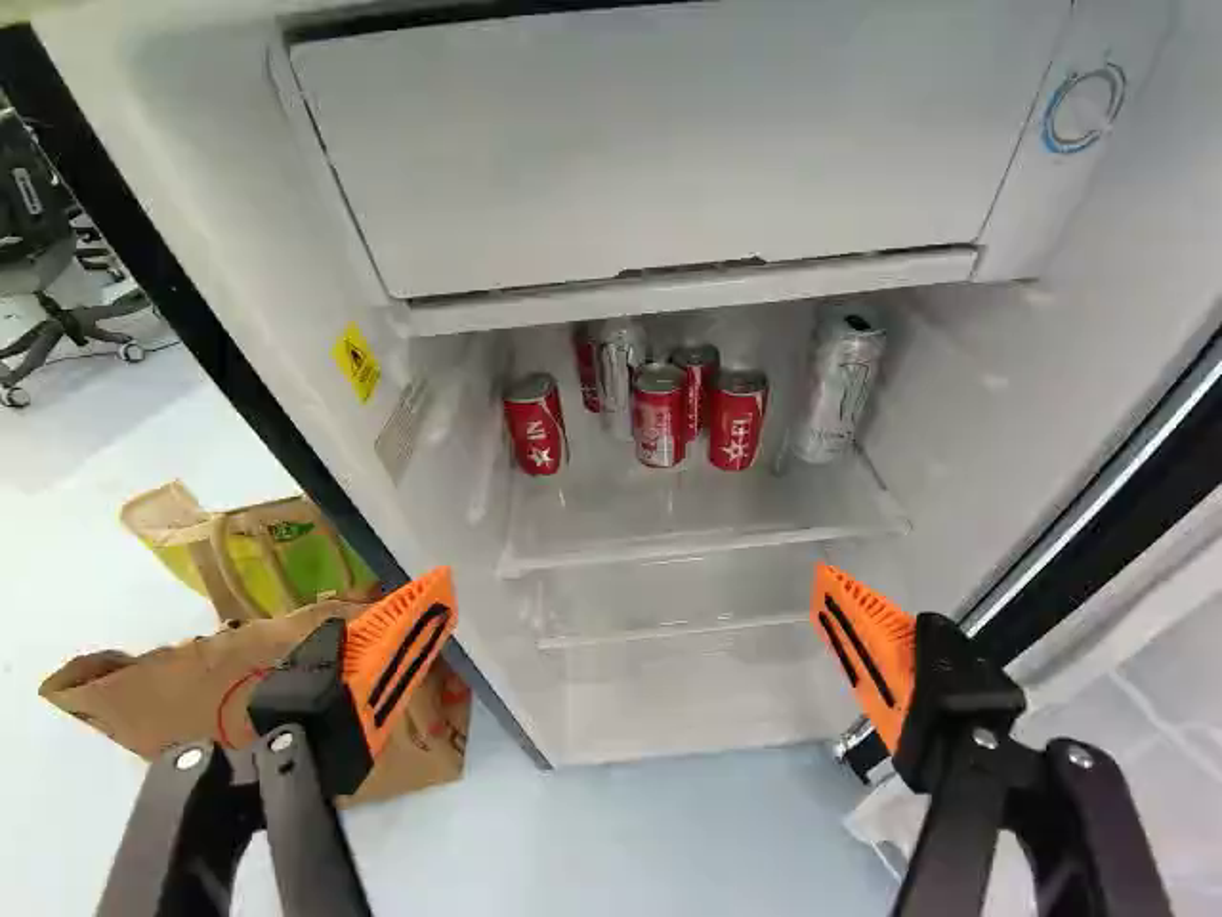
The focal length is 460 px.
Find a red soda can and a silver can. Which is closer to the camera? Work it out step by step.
Red soda can: pixel (659, 383), depth: about 45.3 cm
Silver can: pixel (846, 344), depth: about 39.8 cm
Comparison: 39.8 < 45.3
Closer: silver can
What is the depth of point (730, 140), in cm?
20.8
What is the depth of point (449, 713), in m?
0.64
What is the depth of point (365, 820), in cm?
61.2
